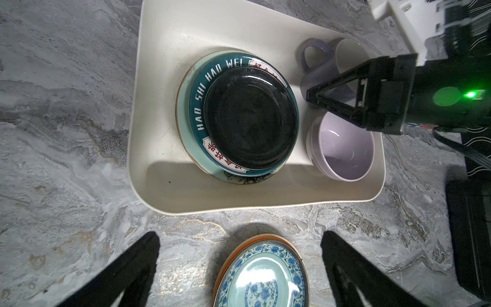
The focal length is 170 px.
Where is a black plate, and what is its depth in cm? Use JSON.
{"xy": [249, 110], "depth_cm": 27.9}
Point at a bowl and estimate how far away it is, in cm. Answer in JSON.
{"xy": [340, 144], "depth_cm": 31.9}
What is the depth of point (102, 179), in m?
0.218
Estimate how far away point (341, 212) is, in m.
0.336
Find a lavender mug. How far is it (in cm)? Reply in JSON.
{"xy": [345, 53], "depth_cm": 26.7}
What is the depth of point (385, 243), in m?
0.363
